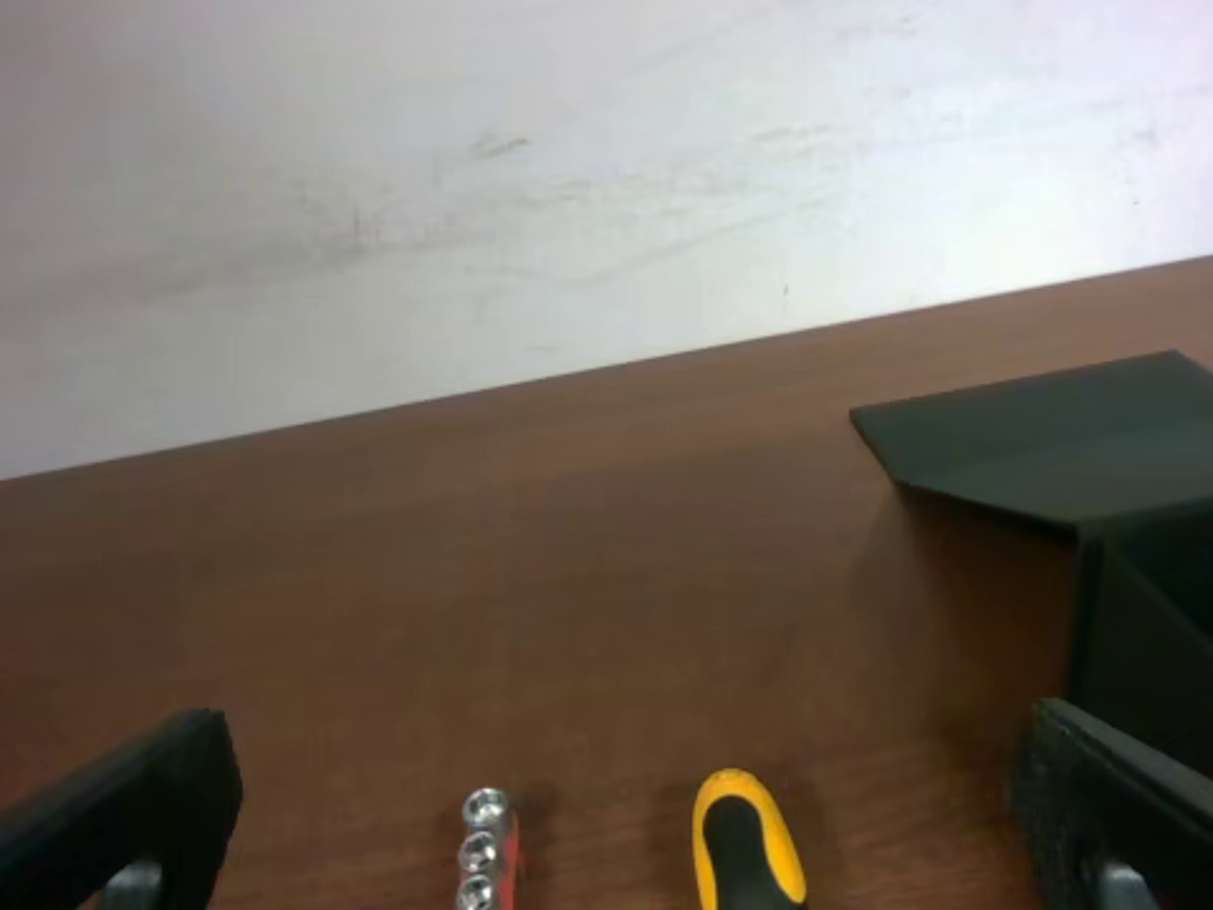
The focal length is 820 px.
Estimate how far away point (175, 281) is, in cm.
57.3
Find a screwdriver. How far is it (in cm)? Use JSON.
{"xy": [746, 863], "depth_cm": 23.0}
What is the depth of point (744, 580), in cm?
38.7
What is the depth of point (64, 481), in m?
0.609
